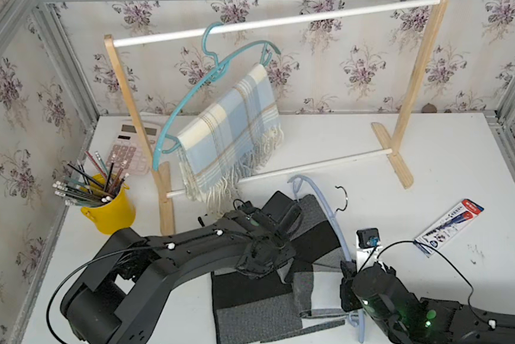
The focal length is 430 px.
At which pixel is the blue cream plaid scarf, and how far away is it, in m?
(235, 142), 0.915 m
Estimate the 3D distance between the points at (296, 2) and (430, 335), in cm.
76.5
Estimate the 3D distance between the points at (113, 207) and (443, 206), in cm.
75.2
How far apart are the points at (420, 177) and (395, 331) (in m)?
0.535
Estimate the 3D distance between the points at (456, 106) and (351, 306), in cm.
76.0
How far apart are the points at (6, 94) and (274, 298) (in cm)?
70.0
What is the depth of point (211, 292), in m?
0.891
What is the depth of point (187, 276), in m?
0.551
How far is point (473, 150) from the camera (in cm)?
115.9
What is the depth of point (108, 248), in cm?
50.2
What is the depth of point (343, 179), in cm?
108.6
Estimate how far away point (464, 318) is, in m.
0.588
